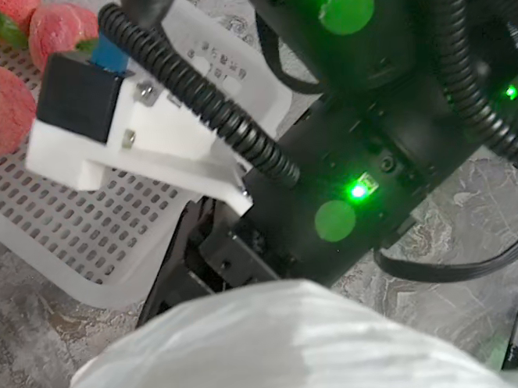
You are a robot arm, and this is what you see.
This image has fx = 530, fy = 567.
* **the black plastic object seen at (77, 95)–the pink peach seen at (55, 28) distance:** 31 centimetres
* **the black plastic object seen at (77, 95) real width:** 3 centimetres
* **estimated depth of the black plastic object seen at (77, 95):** 19 centimetres
